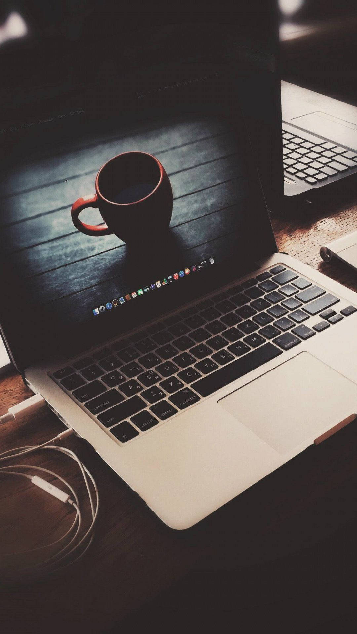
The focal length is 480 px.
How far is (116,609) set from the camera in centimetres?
40

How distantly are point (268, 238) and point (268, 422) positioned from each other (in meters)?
0.33

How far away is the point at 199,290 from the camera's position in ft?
2.28

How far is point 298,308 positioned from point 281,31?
21.8 inches

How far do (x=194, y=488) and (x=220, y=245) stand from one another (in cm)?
37

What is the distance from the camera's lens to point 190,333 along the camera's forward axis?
2.07 feet

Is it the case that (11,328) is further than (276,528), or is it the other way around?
(11,328)

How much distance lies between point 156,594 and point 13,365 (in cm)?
34

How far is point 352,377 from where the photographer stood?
0.55m

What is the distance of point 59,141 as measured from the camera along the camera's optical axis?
61 centimetres

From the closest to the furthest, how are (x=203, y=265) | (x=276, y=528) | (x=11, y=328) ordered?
(x=276, y=528) < (x=11, y=328) < (x=203, y=265)

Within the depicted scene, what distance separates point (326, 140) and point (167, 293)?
53 cm

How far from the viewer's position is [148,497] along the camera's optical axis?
0.45 m

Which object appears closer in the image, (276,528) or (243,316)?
(276,528)

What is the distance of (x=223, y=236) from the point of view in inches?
27.7

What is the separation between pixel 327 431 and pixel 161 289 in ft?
0.96

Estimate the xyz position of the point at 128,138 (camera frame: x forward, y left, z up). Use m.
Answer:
(0.64, 0.07, 0.24)

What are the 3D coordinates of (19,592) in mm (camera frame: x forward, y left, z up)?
(420, 138, -239)

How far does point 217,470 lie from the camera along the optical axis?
1.52ft

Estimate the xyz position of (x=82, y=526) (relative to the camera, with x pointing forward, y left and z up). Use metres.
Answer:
(0.46, 0.09, -0.20)

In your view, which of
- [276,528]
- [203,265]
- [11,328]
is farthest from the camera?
[203,265]

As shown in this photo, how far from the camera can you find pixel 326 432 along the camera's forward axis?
0.49 metres
